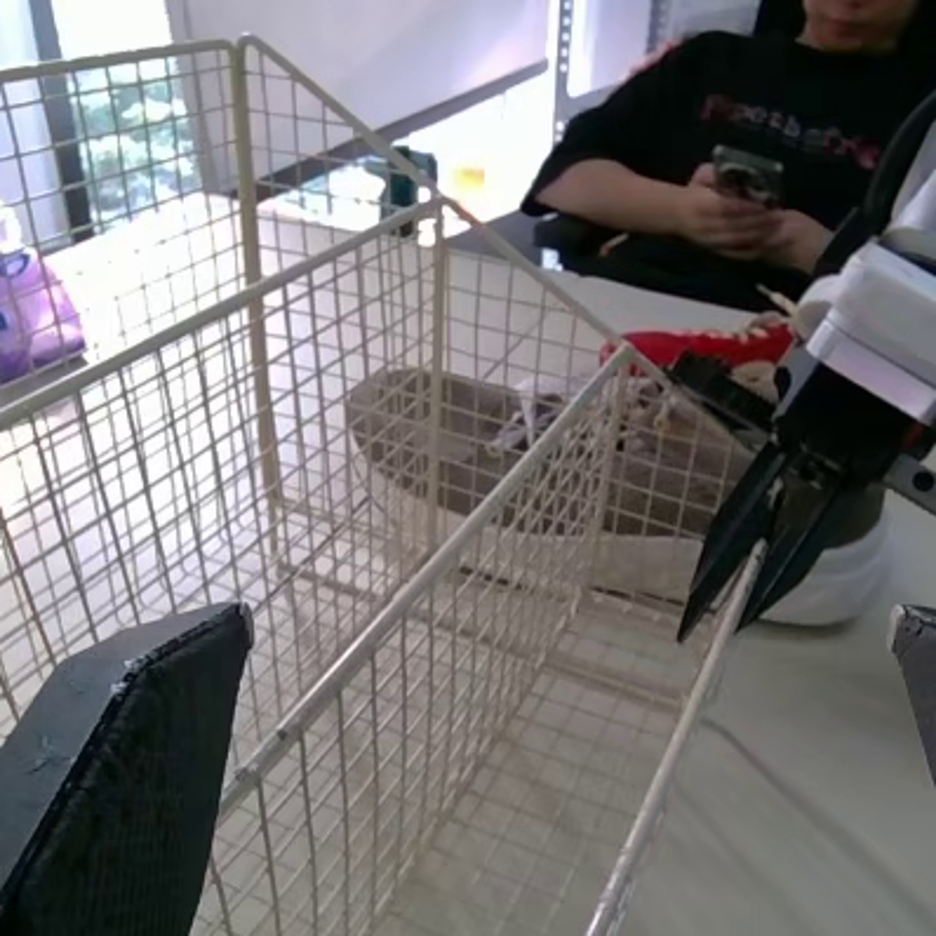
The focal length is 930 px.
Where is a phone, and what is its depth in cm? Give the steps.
Pixel: (744, 175)
Opposite edges: (714, 166), (781, 186)
Span in the image = sqrt((781 - 714)^2 + (186 - 166)^2) = 70 px
Actual span ≈ 7.3 cm
Distance = focal length * actual span / span in the image = 930 * 7.3 / 70 = 97.0 cm
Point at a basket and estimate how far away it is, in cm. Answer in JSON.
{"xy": [466, 718], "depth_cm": 34.8}
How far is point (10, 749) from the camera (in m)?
0.067
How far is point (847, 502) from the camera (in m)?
0.308
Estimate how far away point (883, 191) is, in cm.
31.7
